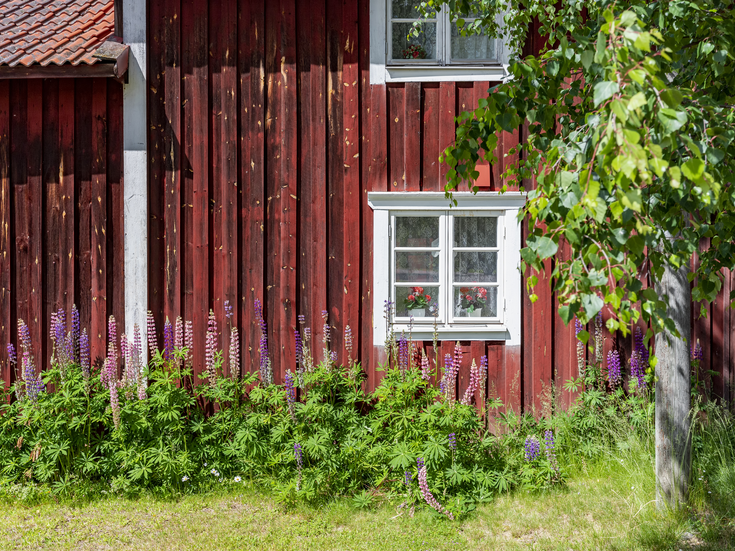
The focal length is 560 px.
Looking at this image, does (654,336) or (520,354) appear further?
(520,354)

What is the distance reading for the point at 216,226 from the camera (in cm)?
536

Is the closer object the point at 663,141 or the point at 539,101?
the point at 663,141

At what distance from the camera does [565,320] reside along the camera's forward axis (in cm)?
203

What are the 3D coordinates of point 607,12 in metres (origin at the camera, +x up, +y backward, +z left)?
(0.93, -2.01, -0.85)

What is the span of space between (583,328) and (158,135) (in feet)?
13.9

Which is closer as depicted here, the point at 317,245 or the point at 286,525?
the point at 286,525

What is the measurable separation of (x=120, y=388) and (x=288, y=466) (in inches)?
63.9

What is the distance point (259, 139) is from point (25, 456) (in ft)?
11.3

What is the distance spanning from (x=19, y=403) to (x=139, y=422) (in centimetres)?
115

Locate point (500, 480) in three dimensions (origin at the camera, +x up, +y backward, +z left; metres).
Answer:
(-1.64, -4.50, -1.06)

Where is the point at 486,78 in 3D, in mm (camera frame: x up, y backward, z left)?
(1862, -5306, -1119)

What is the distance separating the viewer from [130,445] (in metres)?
4.68

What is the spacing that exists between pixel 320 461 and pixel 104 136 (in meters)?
3.65

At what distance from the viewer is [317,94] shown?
5.34 meters

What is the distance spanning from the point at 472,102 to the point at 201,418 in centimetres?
390

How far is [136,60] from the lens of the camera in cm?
524

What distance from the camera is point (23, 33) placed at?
17.8ft

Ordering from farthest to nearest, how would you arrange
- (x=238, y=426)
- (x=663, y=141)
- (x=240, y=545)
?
(x=238, y=426) > (x=240, y=545) > (x=663, y=141)

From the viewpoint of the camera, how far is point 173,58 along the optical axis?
5.33 m

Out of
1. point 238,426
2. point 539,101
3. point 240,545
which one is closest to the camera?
point 539,101

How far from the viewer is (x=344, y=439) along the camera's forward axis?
193 inches

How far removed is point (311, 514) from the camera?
169 inches
